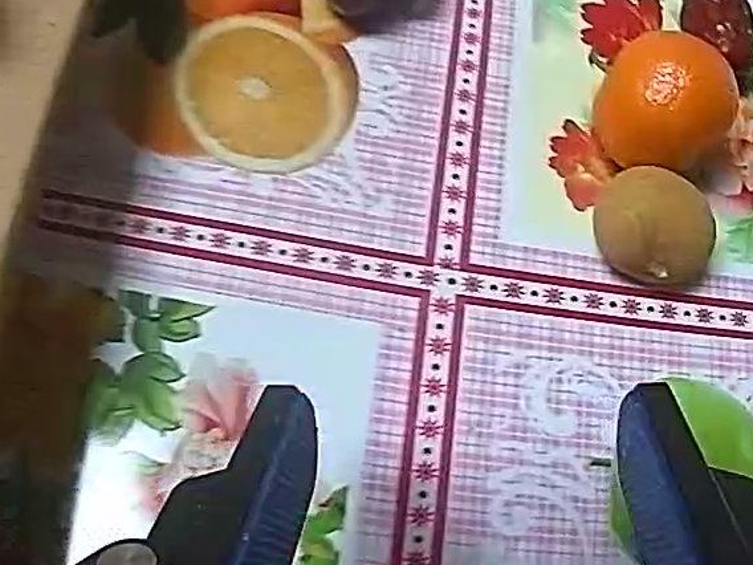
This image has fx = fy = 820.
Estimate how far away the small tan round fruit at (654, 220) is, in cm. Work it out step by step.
True size ≈ 2.5 cm
Edges: (639, 280), (668, 171)
Apparent size = √((668 - 639)² + (280 - 171)²) = 113 px
Distance from the camera = focal length · true size / apparent size = 820 · 2.5 / 113 = 18.1 cm
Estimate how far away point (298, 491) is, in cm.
10.5
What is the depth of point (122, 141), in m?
0.183
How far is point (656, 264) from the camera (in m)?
0.178
